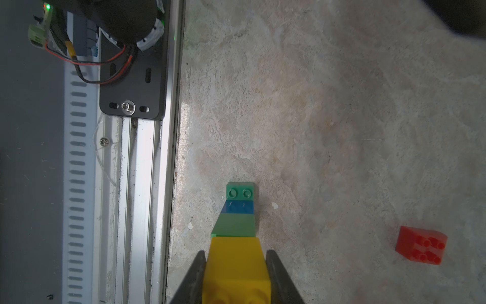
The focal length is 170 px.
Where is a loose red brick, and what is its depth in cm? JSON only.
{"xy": [420, 245], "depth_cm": 19.3}
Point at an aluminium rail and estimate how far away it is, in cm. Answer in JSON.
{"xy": [142, 184], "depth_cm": 21.4}
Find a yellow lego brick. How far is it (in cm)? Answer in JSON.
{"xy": [236, 263], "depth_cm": 8.2}
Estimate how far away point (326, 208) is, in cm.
21.3
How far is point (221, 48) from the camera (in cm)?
19.9
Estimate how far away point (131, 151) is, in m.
0.213
